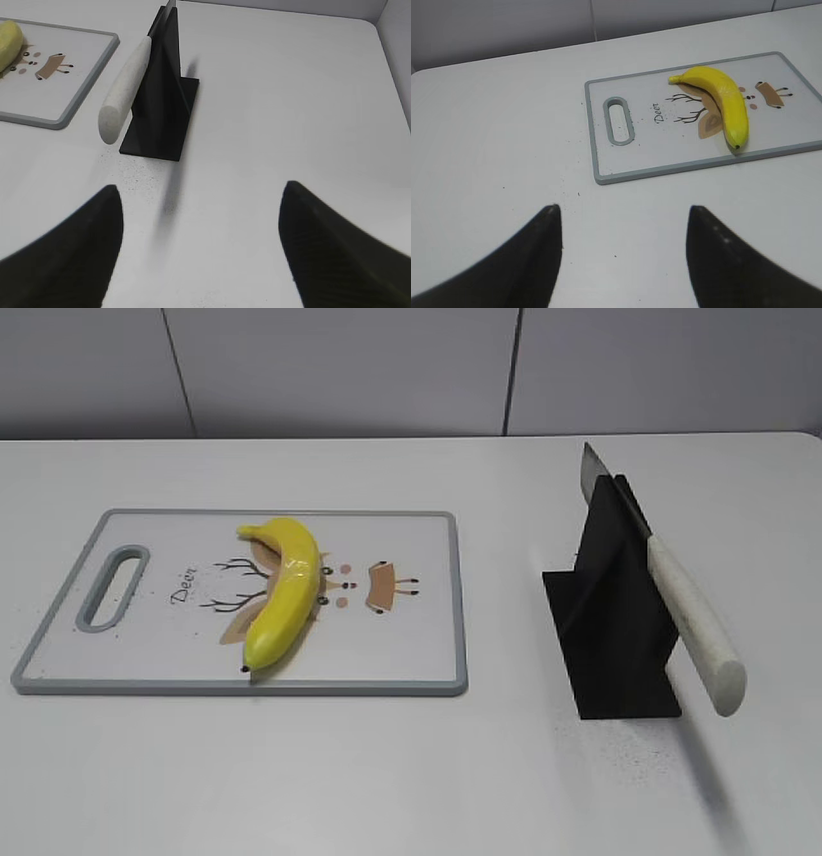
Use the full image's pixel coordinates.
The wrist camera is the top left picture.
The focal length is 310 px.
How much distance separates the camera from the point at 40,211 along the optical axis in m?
0.35

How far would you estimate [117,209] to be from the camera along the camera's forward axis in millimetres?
111

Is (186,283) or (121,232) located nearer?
(121,232)

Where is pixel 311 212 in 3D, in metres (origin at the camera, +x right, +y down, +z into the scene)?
(0.031, 0.021, 0.094)

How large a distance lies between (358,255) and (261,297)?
0.865 feet

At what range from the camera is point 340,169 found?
0.40 meters

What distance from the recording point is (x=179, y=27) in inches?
22.99

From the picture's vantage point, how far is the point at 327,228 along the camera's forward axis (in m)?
0.09

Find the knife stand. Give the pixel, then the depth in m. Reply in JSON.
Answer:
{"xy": [160, 96], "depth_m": 0.372}

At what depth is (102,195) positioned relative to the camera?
105 millimetres

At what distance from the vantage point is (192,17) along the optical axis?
605 mm

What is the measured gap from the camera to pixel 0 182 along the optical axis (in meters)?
0.38

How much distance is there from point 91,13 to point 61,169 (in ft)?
1.16

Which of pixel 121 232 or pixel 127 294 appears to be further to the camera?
pixel 127 294

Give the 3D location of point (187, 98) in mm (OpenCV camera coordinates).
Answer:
(-28, -66, 465)

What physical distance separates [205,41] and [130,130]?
0.764ft

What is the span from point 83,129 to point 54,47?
0.19 m

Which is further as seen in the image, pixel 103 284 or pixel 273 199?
pixel 273 199
